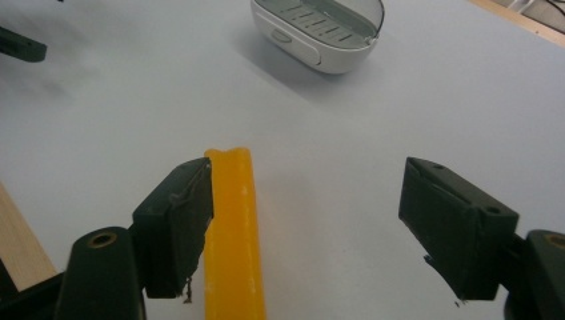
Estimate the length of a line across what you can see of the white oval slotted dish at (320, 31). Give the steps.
True size ≈ 10.5 cm
Edge pixels: (267, 37), (377, 37)
Apparent size = 377 - 267 = 110 px
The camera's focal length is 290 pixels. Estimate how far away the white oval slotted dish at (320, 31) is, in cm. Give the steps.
Depth = focal length * true size / apparent size = 290 * 10.5 / 110 = 27.7 cm
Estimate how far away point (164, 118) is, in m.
0.272
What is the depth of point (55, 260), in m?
0.212
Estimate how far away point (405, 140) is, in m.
0.266
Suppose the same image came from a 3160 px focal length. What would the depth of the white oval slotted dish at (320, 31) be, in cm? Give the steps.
Depth = focal length * true size / apparent size = 3160 * 10.5 / 110 = 301.6 cm
